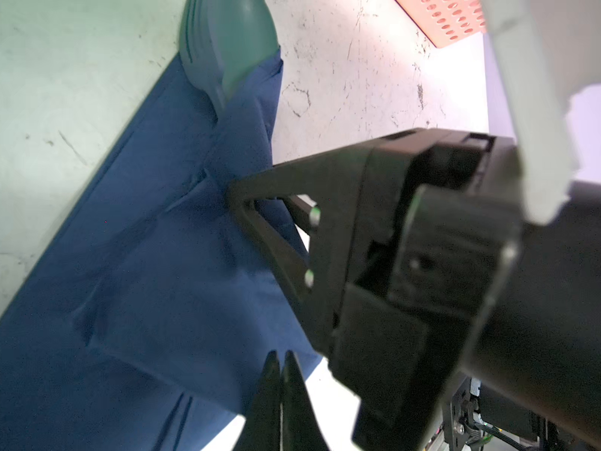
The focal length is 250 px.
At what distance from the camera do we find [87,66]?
0.09 m

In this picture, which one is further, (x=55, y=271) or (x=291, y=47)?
(x=291, y=47)

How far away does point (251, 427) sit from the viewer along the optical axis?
6.2 centimetres

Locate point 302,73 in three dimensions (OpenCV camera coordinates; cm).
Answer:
(0.1, -9.7, 17.3)

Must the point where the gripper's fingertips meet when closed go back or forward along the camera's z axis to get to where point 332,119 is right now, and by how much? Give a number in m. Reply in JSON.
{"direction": "forward", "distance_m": 0.098}

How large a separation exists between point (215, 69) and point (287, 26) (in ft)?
0.27

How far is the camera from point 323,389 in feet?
0.57

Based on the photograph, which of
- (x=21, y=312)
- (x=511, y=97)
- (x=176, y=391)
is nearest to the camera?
(x=511, y=97)

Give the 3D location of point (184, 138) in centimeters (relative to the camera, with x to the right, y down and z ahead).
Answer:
(-5.4, -3.8, 11.3)

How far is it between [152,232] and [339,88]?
6.64 inches

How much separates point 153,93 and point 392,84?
23.6 cm

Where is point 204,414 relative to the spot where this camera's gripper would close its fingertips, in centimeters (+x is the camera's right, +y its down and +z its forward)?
(-3.7, 3.3, 2.2)

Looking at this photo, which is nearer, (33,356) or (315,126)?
(33,356)

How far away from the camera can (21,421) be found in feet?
0.25

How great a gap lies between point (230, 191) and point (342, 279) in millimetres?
71

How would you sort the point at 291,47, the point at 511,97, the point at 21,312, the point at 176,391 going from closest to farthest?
the point at 511,97 < the point at 21,312 < the point at 176,391 < the point at 291,47

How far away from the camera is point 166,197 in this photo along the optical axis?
4.23 inches

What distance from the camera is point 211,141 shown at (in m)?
0.12

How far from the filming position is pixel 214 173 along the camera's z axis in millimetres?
120

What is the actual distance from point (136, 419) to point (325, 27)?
247 mm

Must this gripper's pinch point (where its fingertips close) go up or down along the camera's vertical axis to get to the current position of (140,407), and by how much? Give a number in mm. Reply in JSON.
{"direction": "down", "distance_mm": 19}

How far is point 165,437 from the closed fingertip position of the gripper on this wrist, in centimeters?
6.2

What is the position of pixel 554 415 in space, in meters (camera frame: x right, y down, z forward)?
(0.055, 0.038, 0.060)

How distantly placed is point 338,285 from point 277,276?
3.5 cm

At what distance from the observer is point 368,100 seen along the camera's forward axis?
22.9cm

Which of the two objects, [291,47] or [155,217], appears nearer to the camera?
[155,217]

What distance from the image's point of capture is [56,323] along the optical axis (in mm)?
82
